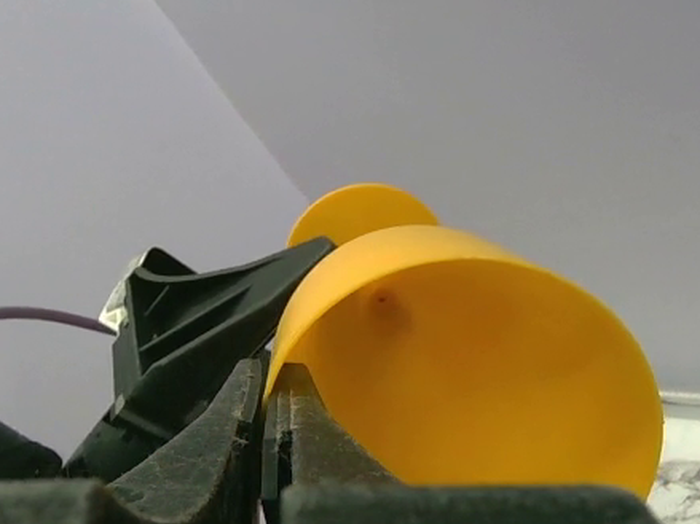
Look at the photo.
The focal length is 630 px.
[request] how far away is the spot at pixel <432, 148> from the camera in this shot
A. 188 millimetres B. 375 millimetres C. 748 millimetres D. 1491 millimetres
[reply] C.
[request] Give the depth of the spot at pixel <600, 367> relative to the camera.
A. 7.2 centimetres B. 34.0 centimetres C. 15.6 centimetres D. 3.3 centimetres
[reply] C.
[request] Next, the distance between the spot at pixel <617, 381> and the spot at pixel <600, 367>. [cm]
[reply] 0.6 centimetres
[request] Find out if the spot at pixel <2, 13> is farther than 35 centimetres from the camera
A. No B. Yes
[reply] B.
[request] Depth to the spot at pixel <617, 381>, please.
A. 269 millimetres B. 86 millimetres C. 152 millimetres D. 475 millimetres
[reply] C.
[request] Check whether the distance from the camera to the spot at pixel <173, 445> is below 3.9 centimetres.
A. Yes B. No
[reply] B.
